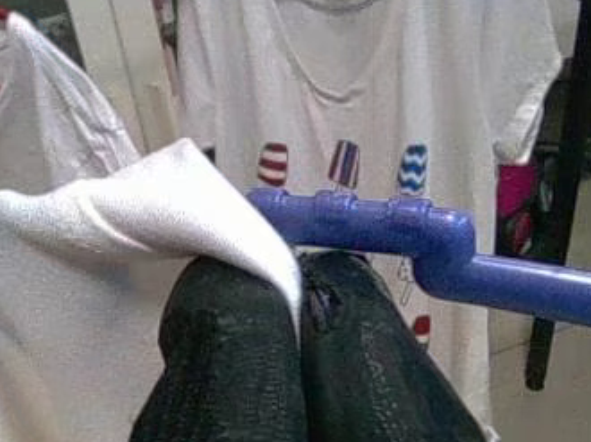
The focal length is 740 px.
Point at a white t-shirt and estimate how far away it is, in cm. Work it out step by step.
Pixel: (380, 93)
Opposite edges: (180, 4), (543, 97)
Size in pixels = √((543 − 180)² + (97 − 4)²) = 375 px
Real size ≈ 34.2 cm
Distance from the camera = focal length × real size ÷ size in pixels = 740 × 34.2 ÷ 375 = 67.5 cm
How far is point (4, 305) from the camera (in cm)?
12.2
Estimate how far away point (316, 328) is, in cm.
7.5
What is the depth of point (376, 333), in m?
0.07
